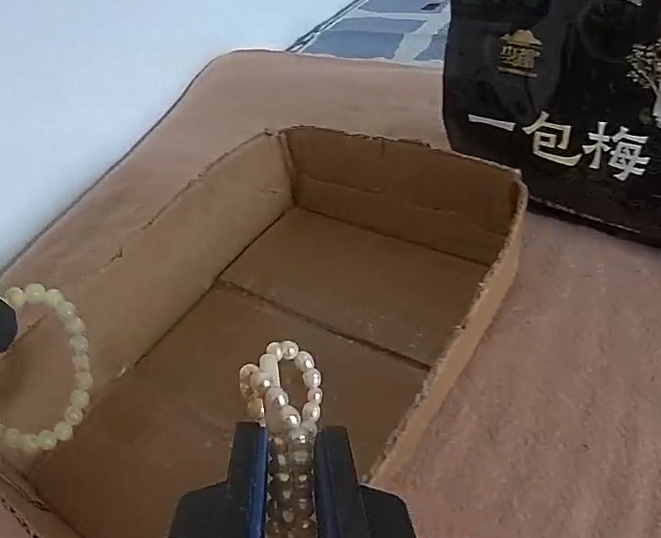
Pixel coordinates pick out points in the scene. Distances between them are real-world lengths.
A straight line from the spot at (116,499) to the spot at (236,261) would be 16.4 cm long.
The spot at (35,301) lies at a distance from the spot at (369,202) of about 20.8 cm.
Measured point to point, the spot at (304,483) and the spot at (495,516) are 14.5 cm apart.
